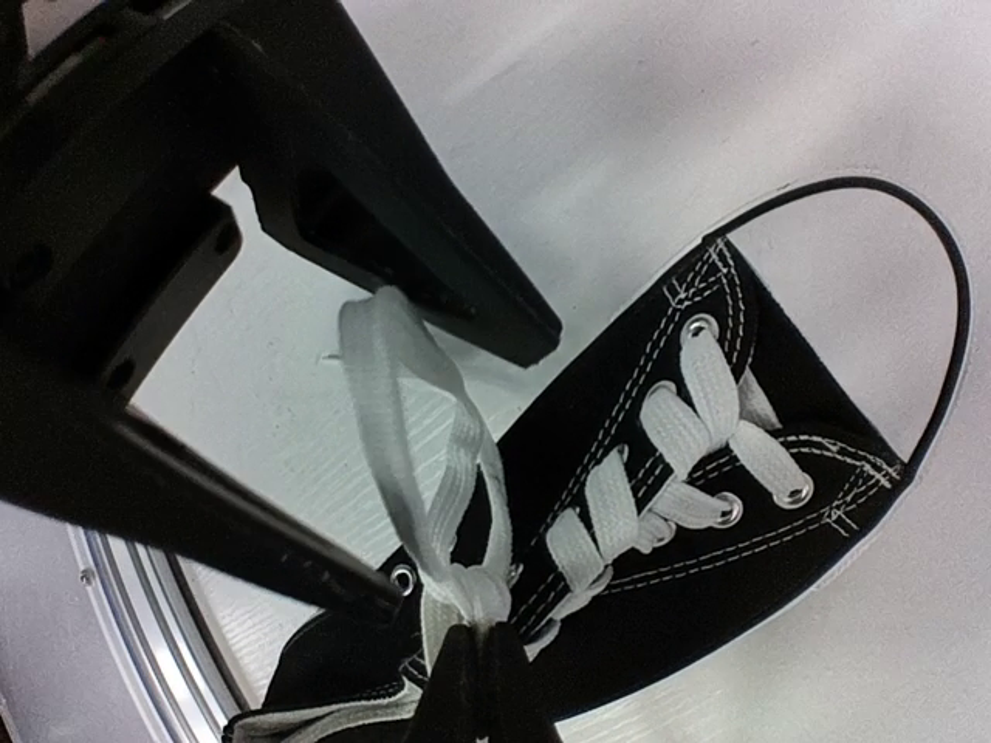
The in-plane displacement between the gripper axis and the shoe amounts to 0.043 m to the right and 0.020 m up.
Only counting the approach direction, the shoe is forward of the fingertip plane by 0.025 m.
